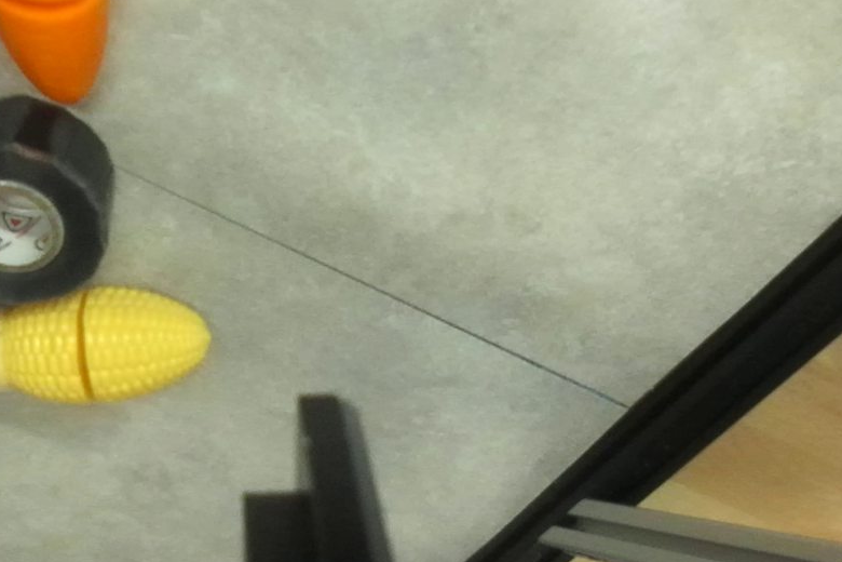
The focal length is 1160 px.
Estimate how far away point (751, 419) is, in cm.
41.8
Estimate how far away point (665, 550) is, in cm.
37.4
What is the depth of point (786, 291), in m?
0.38
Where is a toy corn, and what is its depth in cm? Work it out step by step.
Location: (89, 347)
Edges: (85, 289), (89, 401)
Apparent span = sqrt((89 - 85)**2 + (401 - 289)**2) = 112 px
Real span ~ 3.7 cm
Distance = focal length * real span / apparent span = 1160 * 3.7 / 112 = 38.3 cm
